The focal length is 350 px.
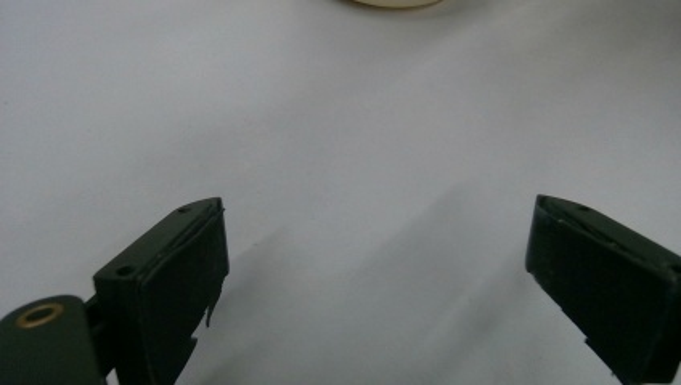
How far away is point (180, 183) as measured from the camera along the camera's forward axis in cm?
12.8

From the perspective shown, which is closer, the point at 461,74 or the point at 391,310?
the point at 391,310

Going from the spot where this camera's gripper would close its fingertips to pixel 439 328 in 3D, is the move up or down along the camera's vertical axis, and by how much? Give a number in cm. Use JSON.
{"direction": "down", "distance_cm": 3.5}

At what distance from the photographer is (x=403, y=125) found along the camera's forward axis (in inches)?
5.71

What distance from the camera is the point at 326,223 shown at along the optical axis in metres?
0.12

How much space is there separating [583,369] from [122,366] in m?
0.12

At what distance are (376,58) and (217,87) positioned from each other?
0.07m

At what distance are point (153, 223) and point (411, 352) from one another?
0.10 metres

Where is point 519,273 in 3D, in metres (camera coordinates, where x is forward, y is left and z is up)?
(0.118, -0.061, -0.027)

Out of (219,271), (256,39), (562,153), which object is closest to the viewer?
(219,271)

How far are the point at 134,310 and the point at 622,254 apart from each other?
0.09 meters

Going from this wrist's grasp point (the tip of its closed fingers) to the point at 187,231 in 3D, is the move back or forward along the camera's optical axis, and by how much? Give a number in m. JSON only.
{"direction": "back", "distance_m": 0.040}

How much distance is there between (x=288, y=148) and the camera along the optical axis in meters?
0.14

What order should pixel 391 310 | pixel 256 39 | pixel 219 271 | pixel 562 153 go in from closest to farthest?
pixel 219 271
pixel 391 310
pixel 562 153
pixel 256 39

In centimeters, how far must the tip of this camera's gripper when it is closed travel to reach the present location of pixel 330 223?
1.7

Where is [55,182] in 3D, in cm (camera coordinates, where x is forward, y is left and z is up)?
(12.6, 10.4, 0.4)

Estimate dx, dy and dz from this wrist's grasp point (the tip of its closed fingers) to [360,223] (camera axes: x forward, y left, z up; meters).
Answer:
(0.010, 0.003, -0.004)

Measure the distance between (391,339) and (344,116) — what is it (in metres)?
0.09

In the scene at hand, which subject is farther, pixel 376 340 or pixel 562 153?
pixel 562 153

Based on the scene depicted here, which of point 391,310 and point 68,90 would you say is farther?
point 68,90

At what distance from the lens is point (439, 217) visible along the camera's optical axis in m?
0.13

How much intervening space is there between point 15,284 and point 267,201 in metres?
0.08

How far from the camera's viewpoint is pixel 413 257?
119mm

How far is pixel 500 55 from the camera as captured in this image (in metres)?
0.17

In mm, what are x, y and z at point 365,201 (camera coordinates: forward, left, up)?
(128, -9, -3)

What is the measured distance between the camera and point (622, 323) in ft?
0.21

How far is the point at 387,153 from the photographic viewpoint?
0.14 meters
